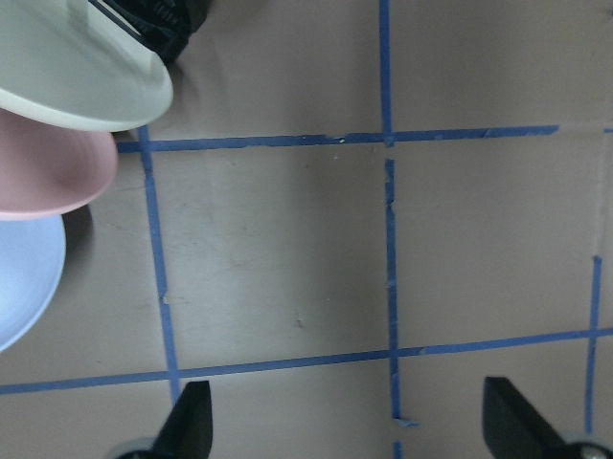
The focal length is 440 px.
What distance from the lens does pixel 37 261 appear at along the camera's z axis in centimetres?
40.6

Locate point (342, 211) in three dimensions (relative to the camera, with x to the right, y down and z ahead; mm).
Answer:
(35, -20, 461)

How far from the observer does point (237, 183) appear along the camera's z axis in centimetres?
44.3

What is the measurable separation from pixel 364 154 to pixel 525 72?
0.185 metres

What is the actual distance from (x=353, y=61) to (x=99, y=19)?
0.231 metres

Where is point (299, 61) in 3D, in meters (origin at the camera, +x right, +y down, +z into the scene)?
(-0.009, -0.164, 0.428)

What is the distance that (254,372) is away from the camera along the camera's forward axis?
19.04 inches

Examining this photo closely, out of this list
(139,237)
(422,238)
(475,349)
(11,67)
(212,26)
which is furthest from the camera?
(475,349)

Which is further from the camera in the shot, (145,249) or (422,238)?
(422,238)

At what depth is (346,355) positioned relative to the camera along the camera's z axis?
492mm

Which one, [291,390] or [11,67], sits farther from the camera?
[291,390]

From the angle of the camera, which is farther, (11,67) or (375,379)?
(375,379)

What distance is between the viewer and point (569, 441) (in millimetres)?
548

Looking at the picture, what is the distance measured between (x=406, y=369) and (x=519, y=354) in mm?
136

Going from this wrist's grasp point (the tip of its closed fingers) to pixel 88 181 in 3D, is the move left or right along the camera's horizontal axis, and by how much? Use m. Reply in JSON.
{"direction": "left", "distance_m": 0.187}

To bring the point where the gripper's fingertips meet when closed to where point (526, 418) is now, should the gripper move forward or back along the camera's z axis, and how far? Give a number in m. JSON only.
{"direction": "back", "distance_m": 0.042}

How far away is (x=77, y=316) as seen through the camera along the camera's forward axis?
0.452 metres

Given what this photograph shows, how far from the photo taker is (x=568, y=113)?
0.466 metres

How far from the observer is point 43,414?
0.466 m

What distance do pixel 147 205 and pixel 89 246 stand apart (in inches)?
2.79

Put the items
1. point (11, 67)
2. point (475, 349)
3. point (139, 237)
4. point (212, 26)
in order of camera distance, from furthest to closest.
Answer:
point (475, 349) > point (139, 237) > point (212, 26) > point (11, 67)

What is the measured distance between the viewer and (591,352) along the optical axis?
1.729 ft

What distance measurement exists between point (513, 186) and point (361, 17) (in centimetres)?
23.6

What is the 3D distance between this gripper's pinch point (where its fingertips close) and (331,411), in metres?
0.373

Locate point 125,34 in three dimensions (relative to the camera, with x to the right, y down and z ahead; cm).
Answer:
(-15.7, -16.9, 38.2)

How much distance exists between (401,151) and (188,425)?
383 mm

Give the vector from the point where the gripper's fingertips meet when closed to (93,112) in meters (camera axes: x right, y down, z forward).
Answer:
(-0.151, -0.134, 0.126)
